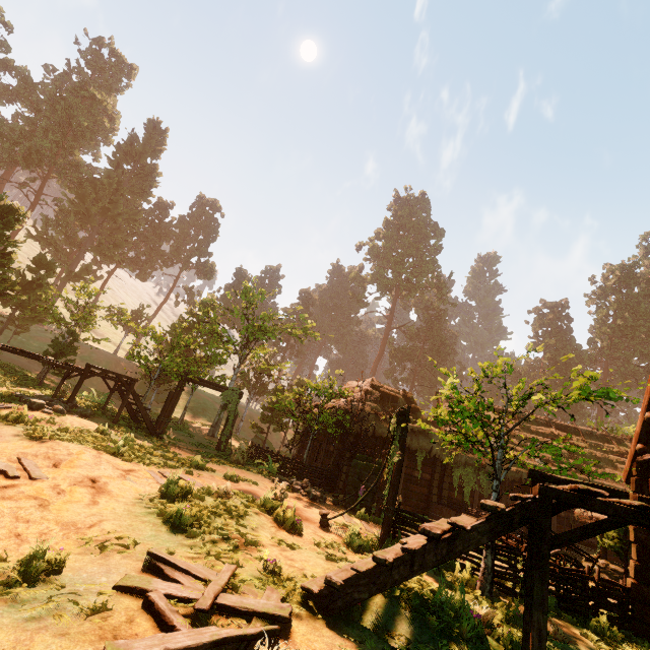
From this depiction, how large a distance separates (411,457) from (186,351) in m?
28.4

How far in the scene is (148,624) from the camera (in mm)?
3090

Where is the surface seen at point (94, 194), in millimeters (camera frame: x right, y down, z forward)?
(-29463, -16715, 41625)

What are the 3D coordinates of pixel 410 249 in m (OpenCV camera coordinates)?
(16.00, -14.11, 60.59)

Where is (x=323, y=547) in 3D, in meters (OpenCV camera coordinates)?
(-0.03, 4.83, 7.05)

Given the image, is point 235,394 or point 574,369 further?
point 235,394

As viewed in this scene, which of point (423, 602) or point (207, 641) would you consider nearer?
point (207, 641)

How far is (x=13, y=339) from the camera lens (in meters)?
31.3

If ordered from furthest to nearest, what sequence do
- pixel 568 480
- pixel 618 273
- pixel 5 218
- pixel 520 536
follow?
pixel 618 273 → pixel 5 218 → pixel 520 536 → pixel 568 480

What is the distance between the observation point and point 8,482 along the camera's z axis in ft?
18.1

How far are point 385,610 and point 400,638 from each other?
0.40 m

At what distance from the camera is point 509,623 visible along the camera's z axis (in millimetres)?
5551

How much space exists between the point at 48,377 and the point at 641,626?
34793 millimetres

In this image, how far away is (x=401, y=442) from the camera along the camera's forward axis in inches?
367

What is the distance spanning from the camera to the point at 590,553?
52.7ft

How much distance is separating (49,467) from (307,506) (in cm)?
721

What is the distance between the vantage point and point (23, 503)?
4.96 meters

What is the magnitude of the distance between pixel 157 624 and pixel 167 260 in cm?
5604

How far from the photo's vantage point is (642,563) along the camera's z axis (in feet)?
23.9

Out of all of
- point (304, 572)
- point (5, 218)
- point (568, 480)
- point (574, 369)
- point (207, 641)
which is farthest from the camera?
point (5, 218)

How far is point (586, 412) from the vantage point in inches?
1940

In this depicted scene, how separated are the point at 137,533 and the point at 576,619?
352 inches
